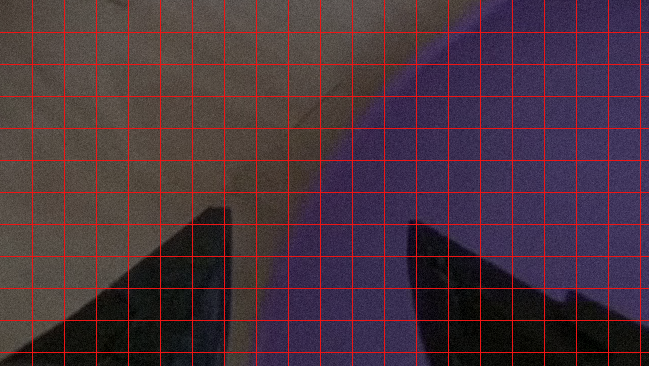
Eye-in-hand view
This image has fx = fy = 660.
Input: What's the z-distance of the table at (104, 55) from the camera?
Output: 13.4 cm.
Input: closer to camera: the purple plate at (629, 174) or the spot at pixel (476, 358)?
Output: The spot at pixel (476, 358).
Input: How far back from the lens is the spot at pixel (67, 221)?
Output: 14.2 cm.
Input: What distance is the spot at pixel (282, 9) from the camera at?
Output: 13.7 cm.
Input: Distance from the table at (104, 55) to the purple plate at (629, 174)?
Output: 11.7 cm.
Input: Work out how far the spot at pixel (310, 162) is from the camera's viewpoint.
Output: 14.8 cm.
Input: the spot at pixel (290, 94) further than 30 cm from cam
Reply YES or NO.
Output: NO.
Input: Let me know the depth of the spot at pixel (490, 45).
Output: 13.8 cm.
